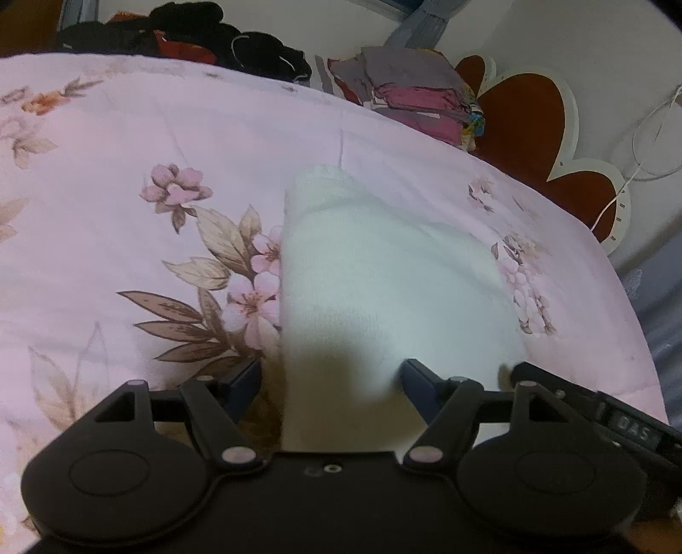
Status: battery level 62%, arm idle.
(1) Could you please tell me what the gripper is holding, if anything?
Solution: The gripper doesn't appear to be holding anything; its jaws are open in front of a pale cloth.
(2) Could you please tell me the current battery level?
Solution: 62%
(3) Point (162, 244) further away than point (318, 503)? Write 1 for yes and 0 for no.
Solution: 1
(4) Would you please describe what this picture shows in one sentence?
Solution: An open black gripper faces a folded pale cloth lying on a pink floral bedspread, with piles of fabric and a brown-red headboard with a pale curved border in the background.
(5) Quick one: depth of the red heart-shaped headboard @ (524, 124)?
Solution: around 1067 millimetres
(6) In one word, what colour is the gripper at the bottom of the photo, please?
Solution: Black
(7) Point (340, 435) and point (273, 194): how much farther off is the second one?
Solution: around 90 millimetres
